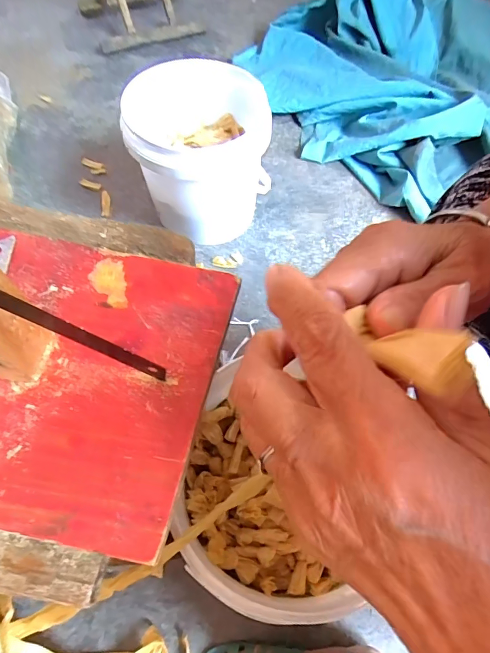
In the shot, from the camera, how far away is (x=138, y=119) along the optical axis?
852 mm

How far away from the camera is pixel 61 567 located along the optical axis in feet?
0.59

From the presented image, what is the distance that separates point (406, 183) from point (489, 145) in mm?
252

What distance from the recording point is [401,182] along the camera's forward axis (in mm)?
903

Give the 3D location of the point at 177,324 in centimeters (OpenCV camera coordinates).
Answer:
(-3.9, 0.1, 23.6)

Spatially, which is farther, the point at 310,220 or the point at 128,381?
the point at 310,220

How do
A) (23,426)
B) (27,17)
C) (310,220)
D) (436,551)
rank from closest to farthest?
(436,551), (23,426), (310,220), (27,17)

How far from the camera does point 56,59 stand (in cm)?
113.0

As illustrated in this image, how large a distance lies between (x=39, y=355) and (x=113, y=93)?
108.2 cm

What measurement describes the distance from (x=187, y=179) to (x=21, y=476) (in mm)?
574

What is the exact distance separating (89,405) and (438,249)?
0.18m

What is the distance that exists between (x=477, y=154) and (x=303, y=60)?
0.49m

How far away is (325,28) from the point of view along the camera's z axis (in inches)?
43.71

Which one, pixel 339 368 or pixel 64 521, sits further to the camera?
pixel 64 521

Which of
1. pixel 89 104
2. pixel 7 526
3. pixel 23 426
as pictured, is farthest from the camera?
pixel 89 104

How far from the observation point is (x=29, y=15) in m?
1.21

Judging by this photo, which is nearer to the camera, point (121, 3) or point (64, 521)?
point (64, 521)

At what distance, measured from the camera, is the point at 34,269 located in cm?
25.4

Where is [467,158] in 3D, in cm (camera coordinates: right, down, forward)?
(51.7, -37.9, 95.8)

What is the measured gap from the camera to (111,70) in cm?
113.3

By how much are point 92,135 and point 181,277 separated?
3.010 ft

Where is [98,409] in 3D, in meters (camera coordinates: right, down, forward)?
(-0.078, 0.046, 0.208)

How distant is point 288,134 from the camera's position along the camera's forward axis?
3.379 ft
